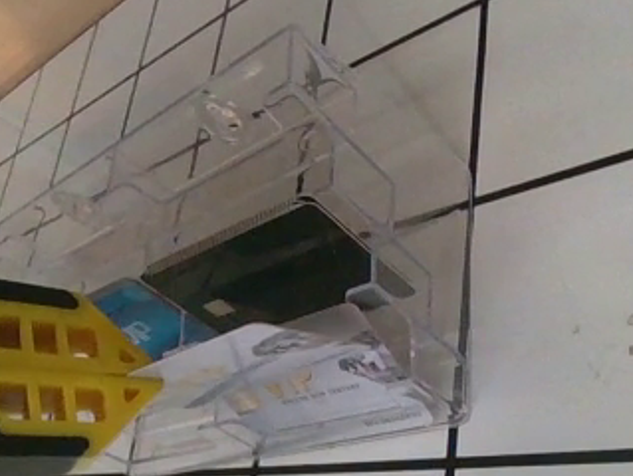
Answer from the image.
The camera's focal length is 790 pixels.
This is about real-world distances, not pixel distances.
> How far is point (574,161) away from point (522,167)? Roughly is fine.
2 cm.
> Depth-wise, which is further back, point (574,161) or point (106,425)?
Point (574,161).
> How much depth separates point (522,371) from point (522,167)? Roughly is fine.
4 cm.
> Where along the depth axis is point (459,365), counting from the camera? Roughly is fine.
26 cm.
> Is point (48,108) in excess of 33 cm from the lens? (yes/no)
Yes.
> What's the distance from my viewpoint to point (626,114)? Roughly is fine.
27 cm.
> Estimate the true distance between point (522,371) and point (459,365). Roughly is fine.
2 cm.
